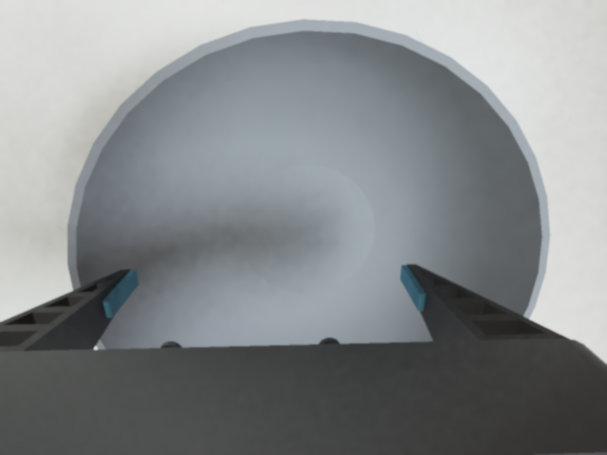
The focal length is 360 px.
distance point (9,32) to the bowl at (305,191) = 14.6 cm.
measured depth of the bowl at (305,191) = 18.2 cm.
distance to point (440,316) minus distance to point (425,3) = -4.9 cm.
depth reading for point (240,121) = 15.5 cm.
